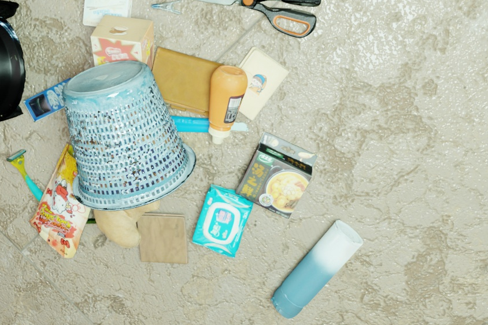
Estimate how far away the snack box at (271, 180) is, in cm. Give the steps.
Edges: (294, 144), (263, 207)
Real size across the view: about 13.2 cm
Size in pixels = sqrt((294 - 263)^2 + (207 - 144)^2) = 70 px
Focal length: about 530 px
Distance = focal length * real size / size in pixels = 530 * 13.2 / 70 = 99.9 cm
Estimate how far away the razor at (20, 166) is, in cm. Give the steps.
Edges: (9, 156), (41, 198)
Real size across the view: about 11.0 cm
Size in pixels = sqrt((41 - 9)^2 + (198 - 156)^2) = 53 px
Distance = focal length * real size / size in pixels = 530 * 11.0 / 53 = 110.0 cm
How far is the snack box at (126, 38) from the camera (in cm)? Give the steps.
Edges: (90, 40), (154, 40)
Real size across the view: about 11.6 cm
Size in pixels = 154 - 90 = 64 px
Distance = focal length * real size / size in pixels = 530 * 11.6 / 64 = 96.1 cm
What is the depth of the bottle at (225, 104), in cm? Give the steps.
Edges: (237, 67), (212, 142)
Real size across the view: about 14.4 cm
Size in pixels = sqrt((237 - 212)^2 + (142 - 67)^2) = 79 px
Distance = focal length * real size / size in pixels = 530 * 14.4 / 79 = 96.6 cm
